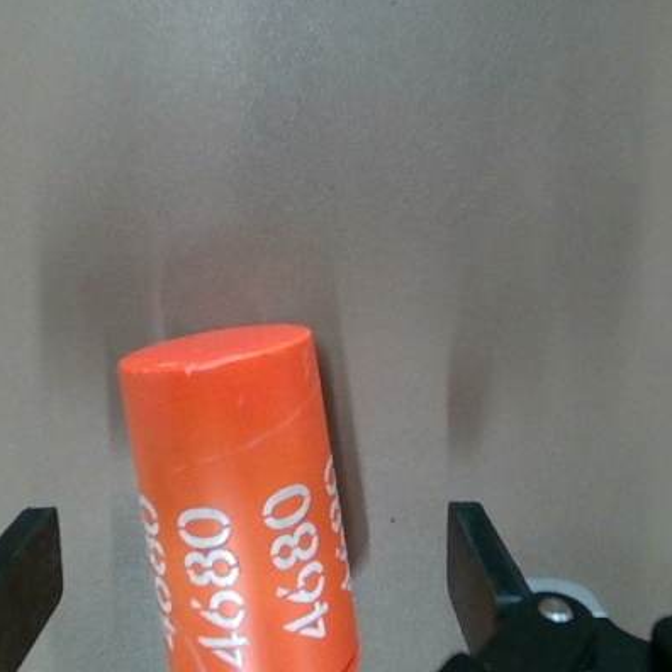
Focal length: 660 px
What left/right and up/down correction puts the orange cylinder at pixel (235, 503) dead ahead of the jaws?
left: 0.3 cm, up: 1.5 cm
